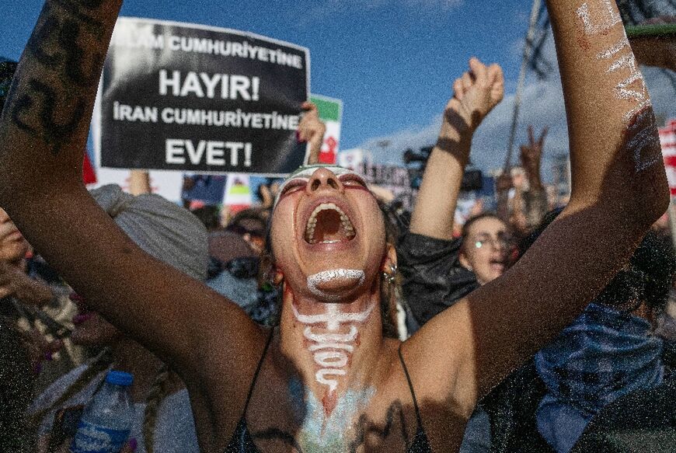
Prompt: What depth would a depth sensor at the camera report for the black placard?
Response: Approximately 183 cm.

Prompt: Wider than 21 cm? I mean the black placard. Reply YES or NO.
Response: YES

